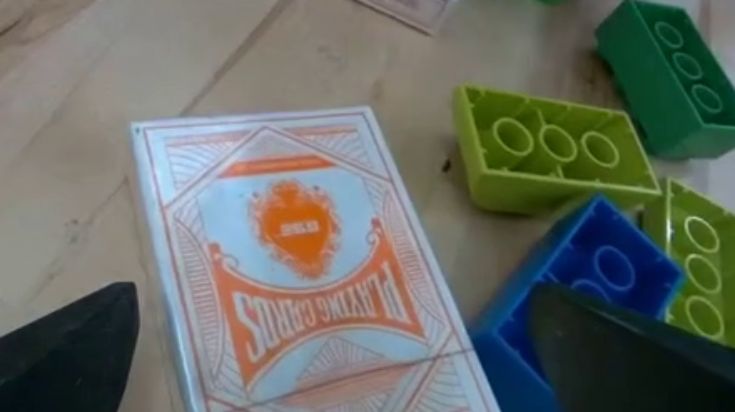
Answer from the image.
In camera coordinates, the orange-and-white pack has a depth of 11.9 cm.
